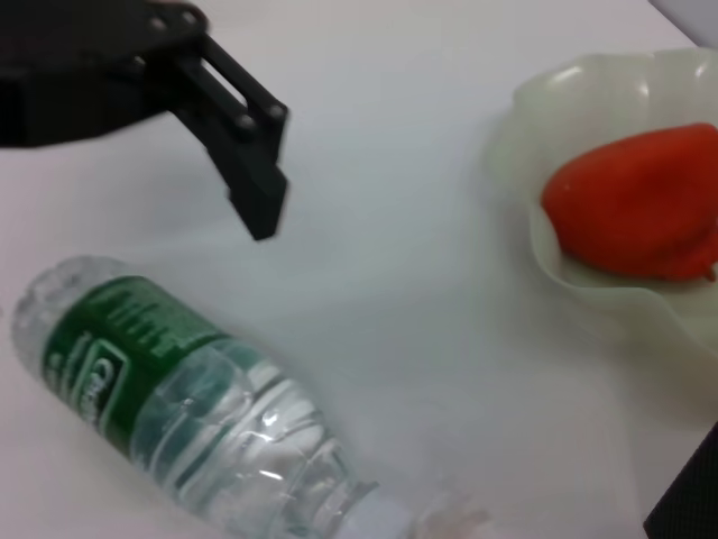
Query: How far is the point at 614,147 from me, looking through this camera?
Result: ~0.326 m.
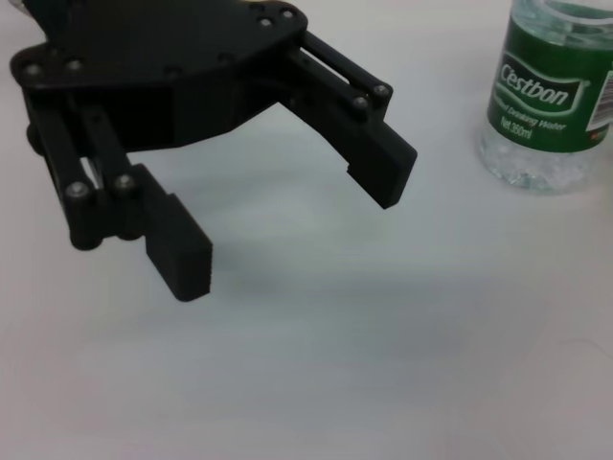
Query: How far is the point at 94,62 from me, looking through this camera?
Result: ~0.161 m.
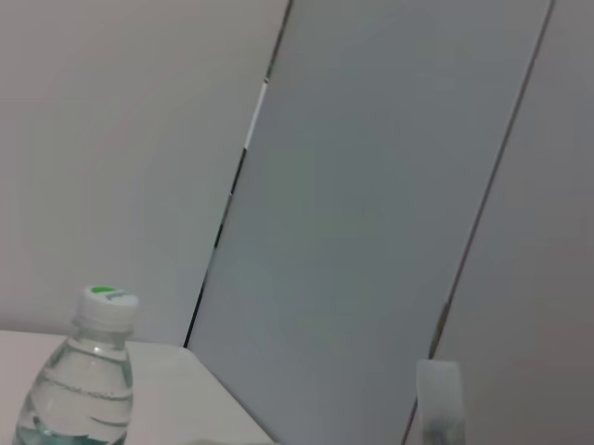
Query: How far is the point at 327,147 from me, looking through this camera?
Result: ~0.635 m.
